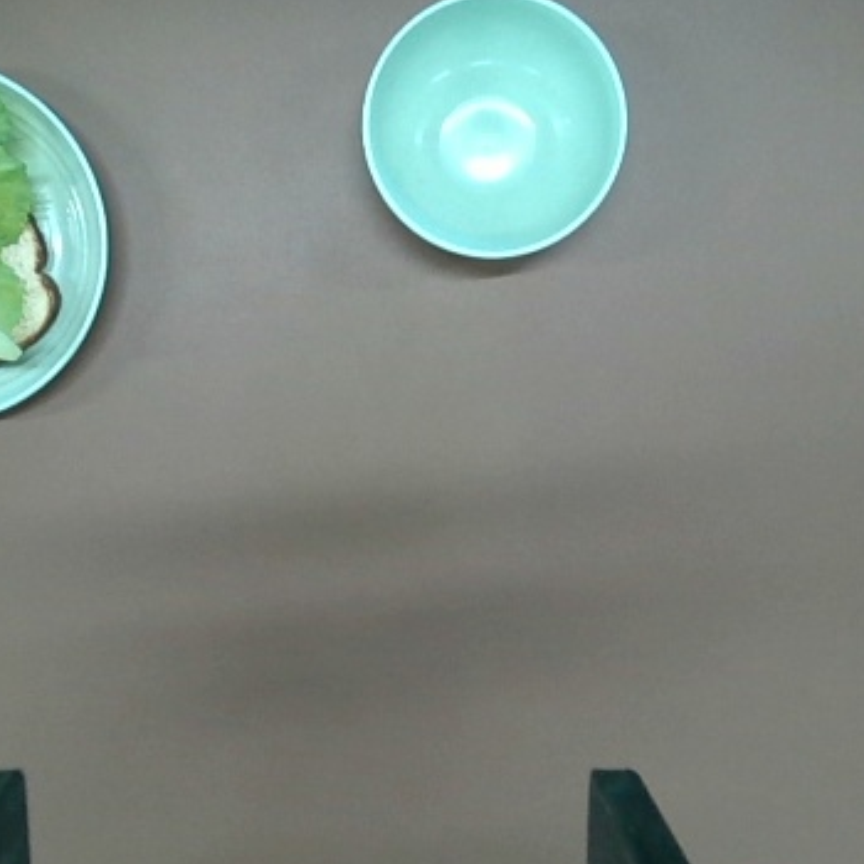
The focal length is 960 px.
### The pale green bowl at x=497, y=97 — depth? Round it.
52 cm

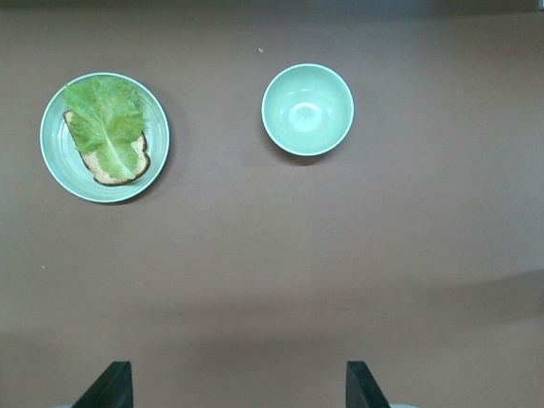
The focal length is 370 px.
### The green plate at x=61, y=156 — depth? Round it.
57 cm

